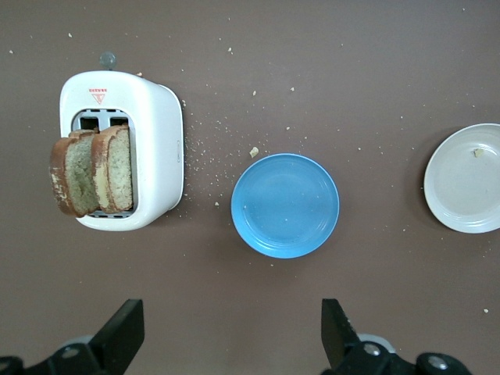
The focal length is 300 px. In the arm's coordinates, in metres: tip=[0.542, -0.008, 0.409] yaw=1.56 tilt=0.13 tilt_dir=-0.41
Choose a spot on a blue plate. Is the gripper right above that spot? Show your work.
Blue plate: at (285, 195)
Where the gripper would land: (258, 179)
Error right in the picture ≈ 0.050 m
Error up in the picture ≈ -0.033 m
Picture right, in the arm's axes = (cos(yaw), sin(yaw)) = (cos(1.56), sin(1.56)) = (0.011, 1.000)
Picture up, in the arm's axes = (-sin(yaw), cos(yaw)) = (-1.000, 0.011)
Move = error right · picture right + error up · picture up = 0.050 · (0.011, 1.000) + (-0.033) · (-1.000, 0.011) = (0.034, 0.050) m
Target = tip + move = (0.542, -0.008) + (0.034, 0.050) = (0.576, 0.042) m
Length of the move = √(0.034² + 0.050²) = 0.060 m
Lined up (within 0.02 m)? 0.060 ≥ 0.02, so no
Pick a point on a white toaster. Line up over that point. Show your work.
White toaster: at (103, 99)
Where the gripper would land: (258, 179)
Error right in the picture ≈ -0.197 m
Error up in the picture ≈ 0.133 m
Picture right, in the arm's axes = (cos(yaw), sin(yaw)) = (cos(1.56), sin(1.56)) = (0.011, 1.000)
Picture up, in the arm's axes = (-sin(yaw), cos(yaw)) = (-1.000, 0.011)
Move = error right · picture right + error up · picture up = -0.197 · (0.011, 1.000) + 0.133 · (-1.000, 0.011) = (-0.135, -0.196) m
Target = tip + move = (0.542, -0.008) + (-0.135, -0.196) = (0.407, -0.204) m
Length of the move = √((-0.135)² + (-0.196)²) = 0.238 m
Lined up to begin with (within 0.02 m)? 0.238 ≥ 0.02, so no
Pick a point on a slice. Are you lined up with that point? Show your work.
Slice: at (112, 169)
Where the gripper would land: (258, 179)
Error right in the picture ≈ -0.167 m
Error up in the picture ≈ 0.047 m
Picture right, in the arm's axes = (cos(yaw), sin(yaw)) = (cos(1.56), sin(1.56)) = (0.011, 1.000)
Picture up, in the arm's axes = (-sin(yaw), cos(yaw)) = (-1.000, 0.011)
Move = error right · picture right + error up · picture up = -0.167 · (0.011, 1.000) + 0.047 · (-1.000, 0.011) = (-0.049, -0.166) m
Target = tip + move = (0.542, -0.008) + (-0.049, -0.166) = (0.493, -0.174) m
Length of the move = √((-0.049)² + (-0.166)²) = 0.173 m
Lined up (within 0.02 m)? 0.173 ≥ 0.02, so no
